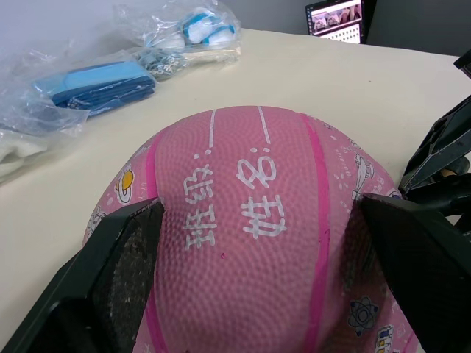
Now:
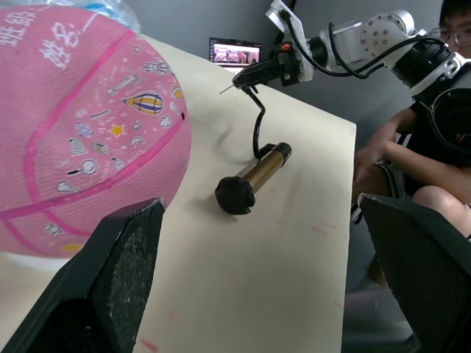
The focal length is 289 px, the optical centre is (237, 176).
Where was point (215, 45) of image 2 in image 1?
[312, 13]
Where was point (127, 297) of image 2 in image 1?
on the gripper
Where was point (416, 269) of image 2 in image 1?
on the gripper
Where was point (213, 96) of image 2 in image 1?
[343, 84]
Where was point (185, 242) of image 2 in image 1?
hidden
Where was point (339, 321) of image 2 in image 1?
out of view
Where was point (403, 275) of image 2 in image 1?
on the gripper
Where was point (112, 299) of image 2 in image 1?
on the gripper
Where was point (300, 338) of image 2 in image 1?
out of view
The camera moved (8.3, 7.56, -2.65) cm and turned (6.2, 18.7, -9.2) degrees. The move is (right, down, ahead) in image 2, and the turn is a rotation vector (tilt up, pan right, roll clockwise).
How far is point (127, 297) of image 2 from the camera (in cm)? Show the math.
Same point in image 1: it moves with the camera, so can't triangulate
Depth by eye ~ 6.8 cm
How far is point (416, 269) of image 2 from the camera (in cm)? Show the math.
Same point in image 1: it moves with the camera, so can't triangulate
Depth by eye ~ 7.1 cm
